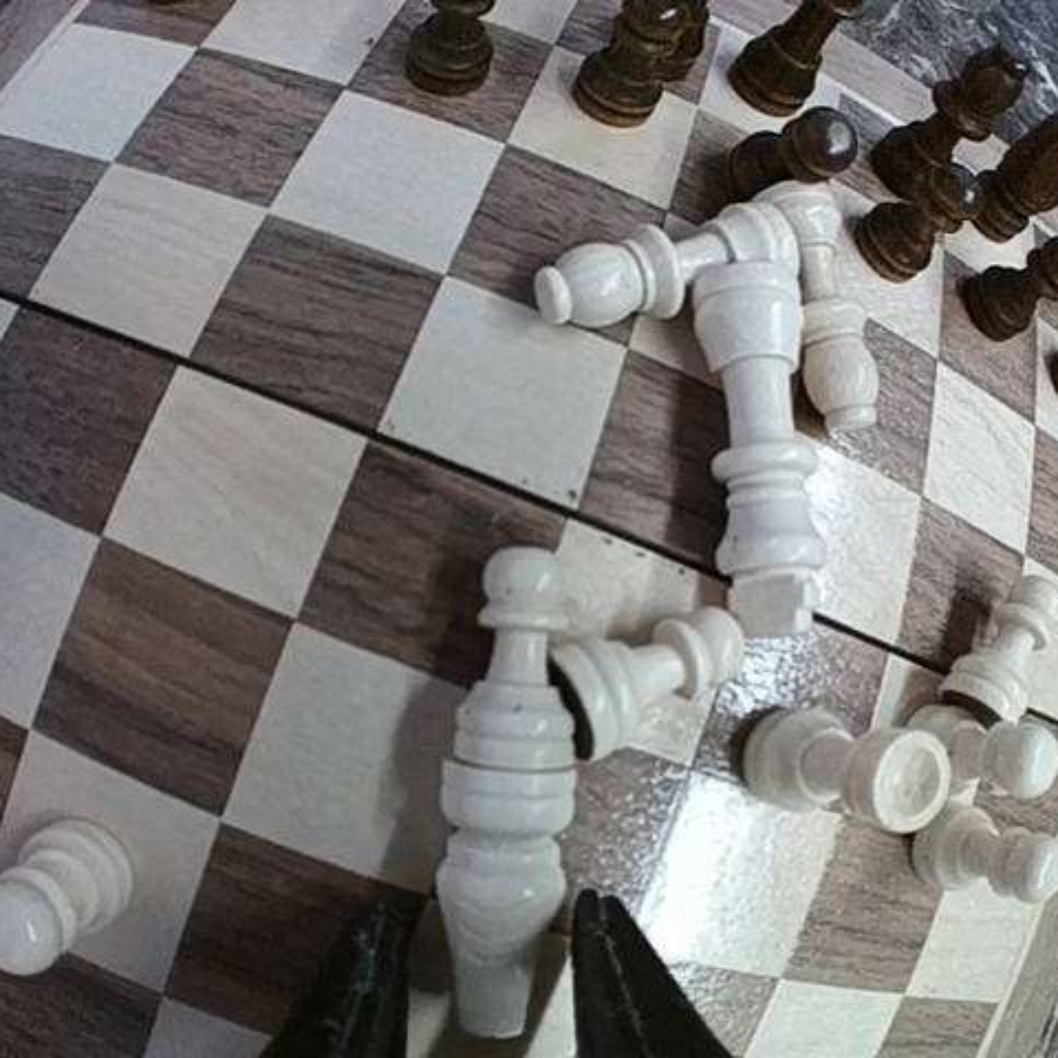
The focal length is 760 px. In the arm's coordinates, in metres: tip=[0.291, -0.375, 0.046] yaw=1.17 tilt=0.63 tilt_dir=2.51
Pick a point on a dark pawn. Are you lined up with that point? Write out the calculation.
Dark pawn: pixel (1003, 296)
Going straight down, the gripper lands at: (491, 933)
Gap right in the picture ~ 0.107 m
Gap up in the picture ~ 0.104 m
Picture right, in the arm's axes = (cos(yaw), sin(yaw)) = (cos(1.17), sin(1.17)) = (0.390, 0.921)
Picture up, in the arm's axes = (-sin(yaw), cos(yaw)) = (-0.921, 0.390)
Move = gap right * picture right + gap up * picture up = 0.107 * (0.390, 0.921) + 0.104 * (-0.921, 0.390) = (-0.054, 0.139) m
Goal = tip + move = (0.291, -0.375) + (-0.054, 0.139) = (0.237, -0.236) m
Length of the move = sqrt((-0.054)**2 + 0.139**2) = 0.149 m
Lined up (within 0.02 m)? 0.149 >= 0.02, so no
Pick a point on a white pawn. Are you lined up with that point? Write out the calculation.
White pawn: pixel (67, 887)
Going straight down, the gripper lands at: (491, 933)
Gap right in the picture ~ -0.053 m
Gap up in the picture ~ 0.008 m
Picture right, in the arm's axes = (cos(yaw), sin(yaw)) = (cos(1.17), sin(1.17)) = (0.390, 0.921)
Picture up, in the arm's axes = (-sin(yaw), cos(yaw)) = (-0.921, 0.390)
Move = gap right * picture right + gap up * picture up = -0.053 * (0.390, 0.921) + 0.008 * (-0.921, 0.390) = (-0.028, -0.046) m
Goal = tip + move = (0.291, -0.375) + (-0.028, -0.046) = (0.263, -0.421) m
Length of the move = sqrt((-0.028)**2 + (-0.046)**2) = 0.054 m
Lined up (within 0.02 m)? 0.054 >= 0.02, so no
